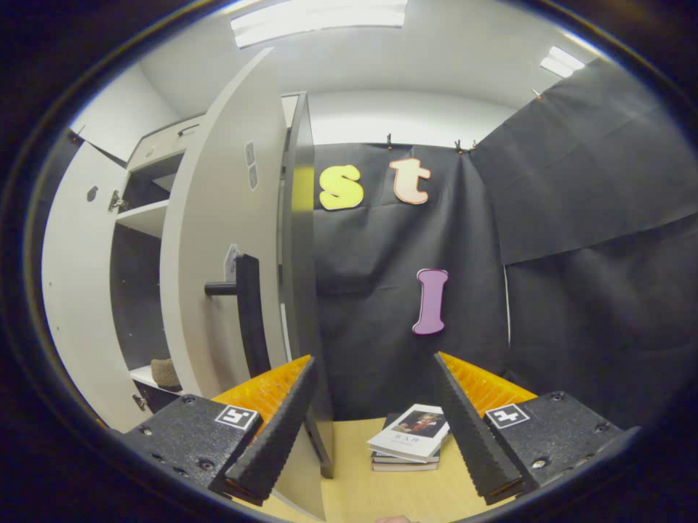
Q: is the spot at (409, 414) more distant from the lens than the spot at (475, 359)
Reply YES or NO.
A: NO
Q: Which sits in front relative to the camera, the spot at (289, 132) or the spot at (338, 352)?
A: The spot at (289, 132)
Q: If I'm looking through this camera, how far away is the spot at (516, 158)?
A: 0.664 m
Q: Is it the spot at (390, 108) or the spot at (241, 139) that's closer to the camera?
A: The spot at (241, 139)
